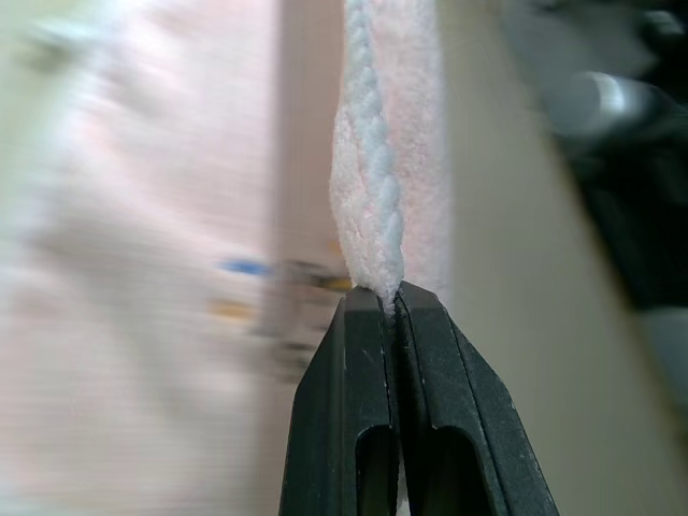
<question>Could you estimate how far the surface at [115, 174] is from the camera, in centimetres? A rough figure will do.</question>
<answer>17 cm</answer>
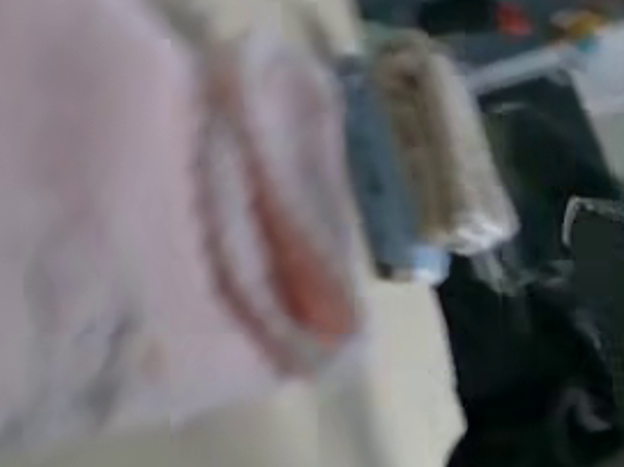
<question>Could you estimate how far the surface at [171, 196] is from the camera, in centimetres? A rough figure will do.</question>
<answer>26 cm</answer>
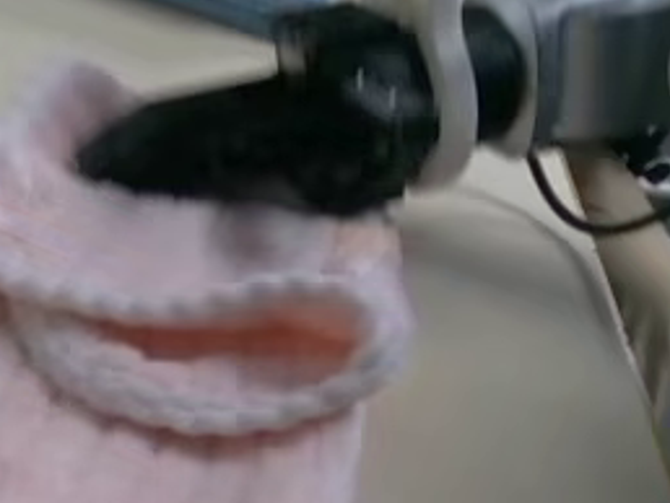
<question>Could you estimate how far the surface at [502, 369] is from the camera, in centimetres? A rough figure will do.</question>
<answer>33 cm</answer>
